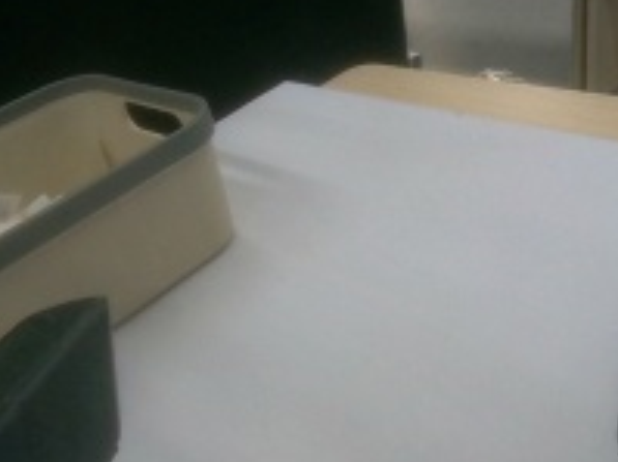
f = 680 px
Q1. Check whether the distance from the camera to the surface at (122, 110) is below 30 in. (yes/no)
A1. yes

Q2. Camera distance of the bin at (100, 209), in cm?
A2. roughly 36.0 cm

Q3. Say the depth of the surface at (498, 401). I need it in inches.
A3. roughly 11.4 in

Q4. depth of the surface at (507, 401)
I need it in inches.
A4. roughly 11.3 in

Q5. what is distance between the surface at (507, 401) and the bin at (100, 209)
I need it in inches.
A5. roughly 8.9 in

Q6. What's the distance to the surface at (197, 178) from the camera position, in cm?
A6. roughly 40.1 cm

